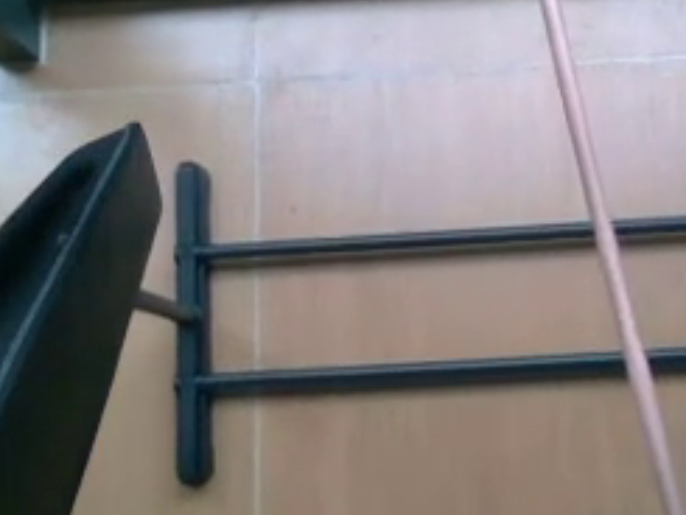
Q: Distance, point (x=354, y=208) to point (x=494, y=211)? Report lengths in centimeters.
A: about 17.9 cm
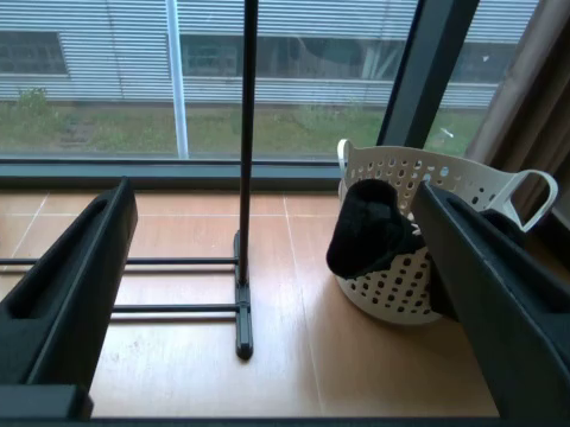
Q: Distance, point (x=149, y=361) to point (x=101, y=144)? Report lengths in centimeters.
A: about 79.1 cm
